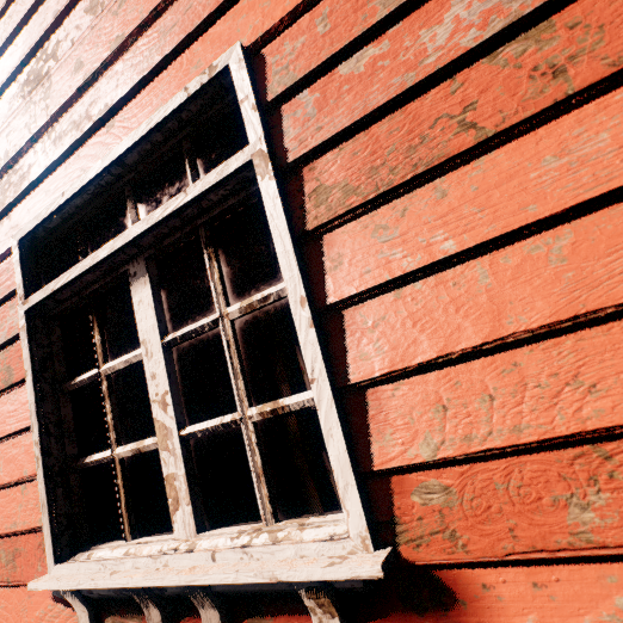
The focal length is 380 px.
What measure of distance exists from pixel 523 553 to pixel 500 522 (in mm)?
65

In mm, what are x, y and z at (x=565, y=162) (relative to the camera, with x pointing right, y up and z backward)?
(515, 298, -778)

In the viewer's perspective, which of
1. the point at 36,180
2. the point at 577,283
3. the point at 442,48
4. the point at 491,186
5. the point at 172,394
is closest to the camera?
the point at 577,283

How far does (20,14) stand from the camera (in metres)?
2.02

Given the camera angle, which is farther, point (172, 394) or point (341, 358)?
point (172, 394)

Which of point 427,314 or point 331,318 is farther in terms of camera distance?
point 331,318

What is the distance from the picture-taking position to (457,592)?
792 millimetres

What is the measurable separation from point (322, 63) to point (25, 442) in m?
1.93

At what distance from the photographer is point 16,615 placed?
163 centimetres

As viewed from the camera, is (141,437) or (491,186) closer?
(491,186)

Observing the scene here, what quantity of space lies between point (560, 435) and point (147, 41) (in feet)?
6.03

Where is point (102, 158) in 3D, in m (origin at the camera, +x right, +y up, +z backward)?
(-0.83, 0.60, -1.58)

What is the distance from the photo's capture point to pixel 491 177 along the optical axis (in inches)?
33.5

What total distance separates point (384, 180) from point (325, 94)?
0.33 meters

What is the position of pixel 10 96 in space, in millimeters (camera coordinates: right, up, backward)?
(-1520, 1082, -2048)

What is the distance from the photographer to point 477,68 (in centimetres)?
89

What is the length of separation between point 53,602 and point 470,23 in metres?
2.40

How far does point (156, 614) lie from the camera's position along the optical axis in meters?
1.17

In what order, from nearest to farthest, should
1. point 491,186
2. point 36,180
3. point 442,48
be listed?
point 491,186
point 442,48
point 36,180

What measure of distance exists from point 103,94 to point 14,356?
4.03ft

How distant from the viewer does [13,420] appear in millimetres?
1759

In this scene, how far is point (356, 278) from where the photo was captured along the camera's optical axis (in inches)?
38.4

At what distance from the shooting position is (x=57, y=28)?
6.10ft
